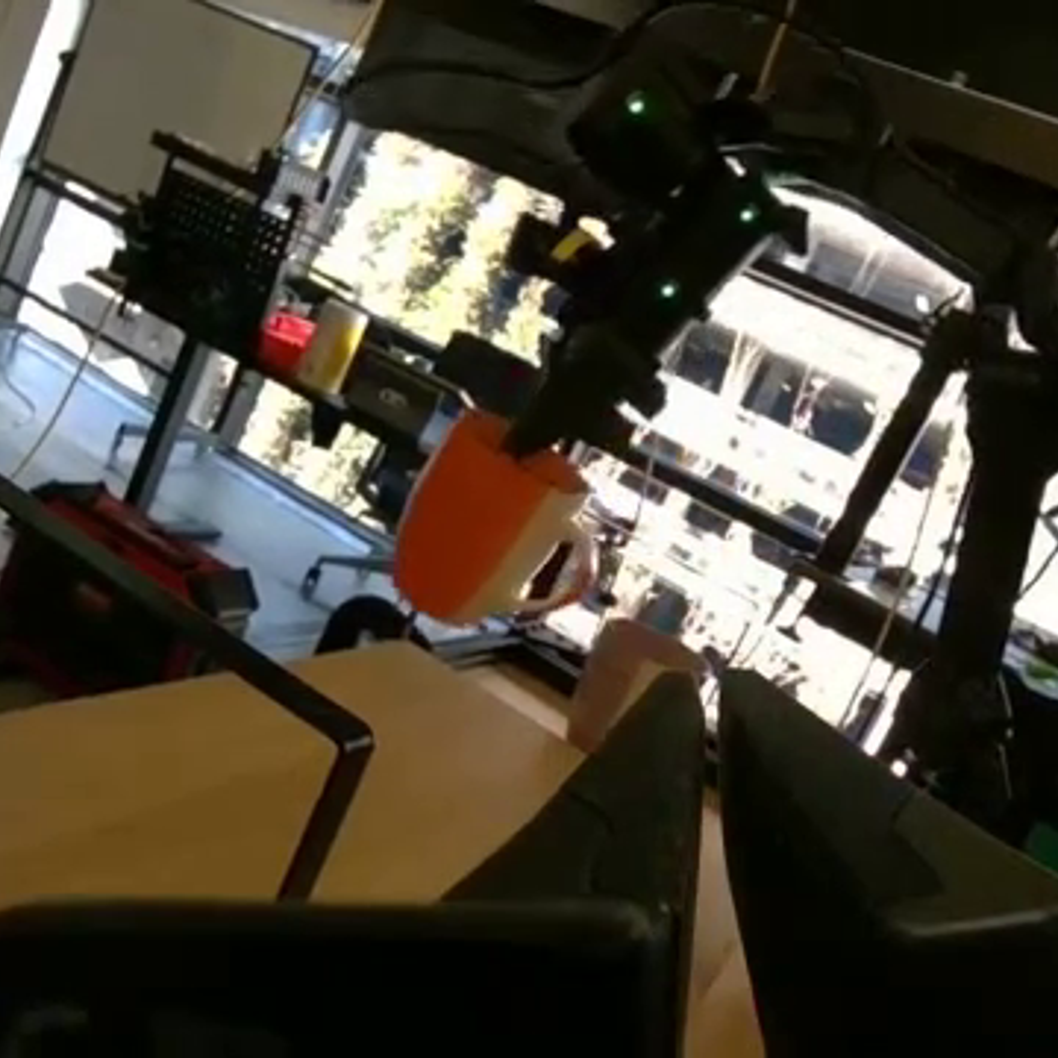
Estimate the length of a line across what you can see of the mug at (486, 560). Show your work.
Real span ≈ 11.5 cm
Endpoints: (448, 622), (552, 455)
Span in the image = √((552 - 448)² + (622 - 455)²) = 197 px
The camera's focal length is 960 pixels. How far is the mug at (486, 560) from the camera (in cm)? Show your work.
Depth = focal length · real span / span in the image = 960 · 11.5 / 197 = 56.0 cm
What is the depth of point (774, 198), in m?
0.536
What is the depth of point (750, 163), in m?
0.527
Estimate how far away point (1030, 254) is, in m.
0.615
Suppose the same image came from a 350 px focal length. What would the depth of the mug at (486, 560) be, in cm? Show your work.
Depth = focal length · real span / span in the image = 350 · 11.5 / 197 = 20.4 cm
